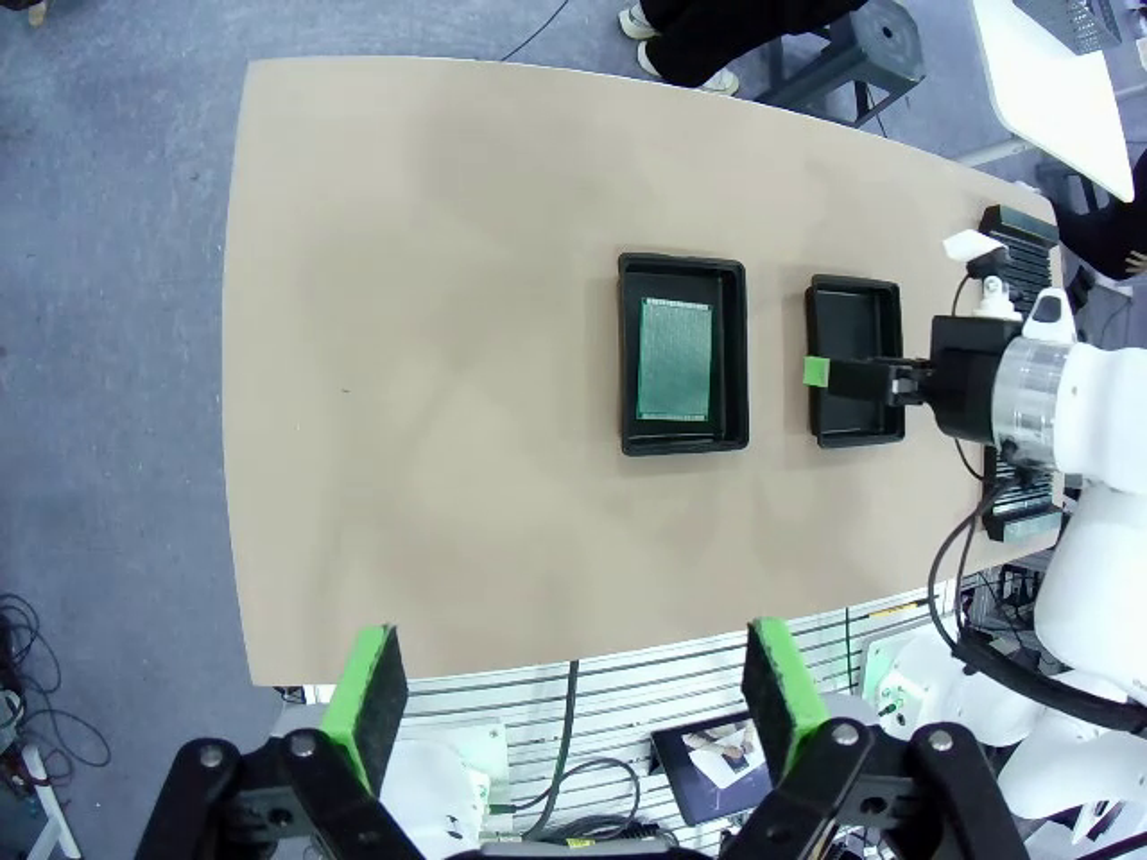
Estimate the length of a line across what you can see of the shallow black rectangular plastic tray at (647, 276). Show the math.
Physical size ≈ 12.7 cm
Edges: (623, 354), (747, 353)
Size in pixels = √((747 - 623)² + (354 - 353)²) = 124 px
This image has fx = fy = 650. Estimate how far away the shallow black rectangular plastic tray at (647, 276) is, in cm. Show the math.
Distance = focal length × physical size / size in pixels = 650 × 12.7 / 124 = 66.6 cm
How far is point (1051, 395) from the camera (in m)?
0.32
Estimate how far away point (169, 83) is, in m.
1.16
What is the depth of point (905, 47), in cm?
130.6
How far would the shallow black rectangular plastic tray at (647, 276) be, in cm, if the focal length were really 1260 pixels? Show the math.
Distance = focal length × physical size / size in pixels = 1260 × 12.7 / 124 = 129.0 cm
